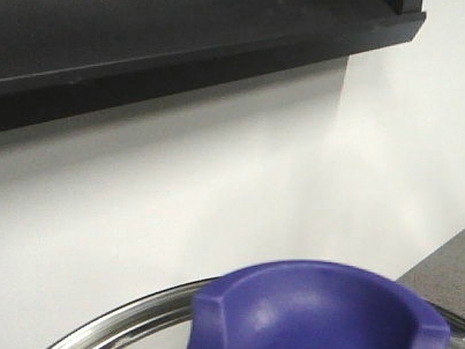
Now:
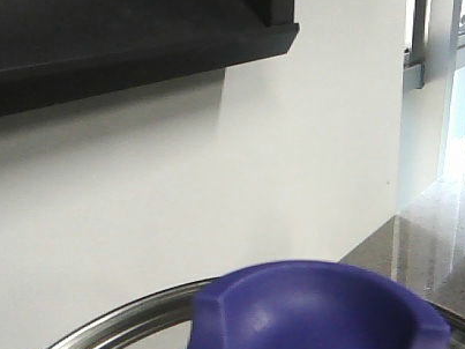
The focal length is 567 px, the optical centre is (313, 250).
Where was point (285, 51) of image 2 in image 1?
[409, 39]
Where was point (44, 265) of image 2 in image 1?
[187, 234]
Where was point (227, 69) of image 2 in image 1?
[350, 58]
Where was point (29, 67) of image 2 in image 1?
[203, 50]
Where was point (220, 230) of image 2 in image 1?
[332, 213]
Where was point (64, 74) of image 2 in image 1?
[228, 58]
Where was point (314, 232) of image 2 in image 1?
[415, 221]
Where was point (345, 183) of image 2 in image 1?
[447, 173]
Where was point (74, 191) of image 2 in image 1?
[215, 168]
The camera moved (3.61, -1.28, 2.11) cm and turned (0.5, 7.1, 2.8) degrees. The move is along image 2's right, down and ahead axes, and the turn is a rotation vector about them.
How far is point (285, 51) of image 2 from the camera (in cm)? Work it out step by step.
Match in image 1: (409, 39)
Lens distortion: small
With the camera's turn undone = (409, 39) rotated by (-0.5, -7.1, -2.8) degrees = (328, 44)
Parallax in x = 328 − 285 = 43 px
Pixels from centre = 328 − 313 = 15 px
Depth = (focal length × move right − pixels from centre × move ahead) ÷ parallax = (567 × 3.61 − 15 × 2.11) ÷ 43 = (2046.87 − 31.65) ÷ 43 = 2015.22 ÷ 43 = 46.9 cm
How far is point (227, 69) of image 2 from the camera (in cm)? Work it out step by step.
Match in image 1: (350, 58)
Lens distortion: small
With the camera's turn undone = (350, 58) rotated by (-0.5, -7.1, -2.8) degrees = (270, 64)
Parallax in x = 270 − 227 = 43 px
Pixels from centre = 270 − 313 = -43 px
Depth = (focal length × move right − pixels from centre × move ahead) ÷ parallax = (567 × 3.61 − (-43) × 2.11) ÷ 43 = (2046.87 − (-90.73)) ÷ 43 = 2137.6 ÷ 43 = 49.7 cm
